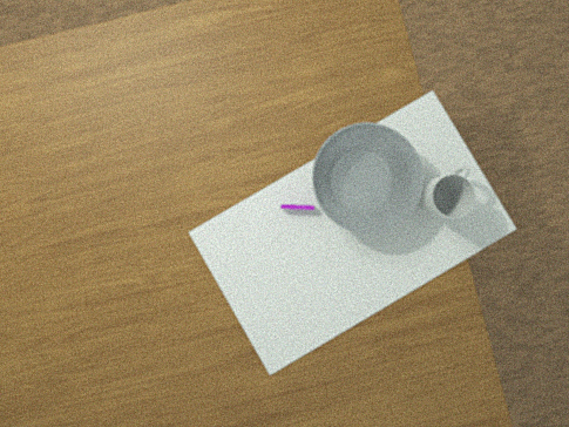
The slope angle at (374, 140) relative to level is 57 degrees.
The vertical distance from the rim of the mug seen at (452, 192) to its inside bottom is 94 mm.
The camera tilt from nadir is 2 degrees.
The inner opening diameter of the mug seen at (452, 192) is 73 mm.
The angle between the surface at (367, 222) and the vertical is 31 degrees.
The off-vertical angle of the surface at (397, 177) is 39 degrees.
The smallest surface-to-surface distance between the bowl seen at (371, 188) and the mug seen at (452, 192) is 8 mm.
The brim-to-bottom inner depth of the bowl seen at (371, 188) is 67 mm.
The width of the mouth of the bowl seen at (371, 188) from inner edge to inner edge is 194 mm.
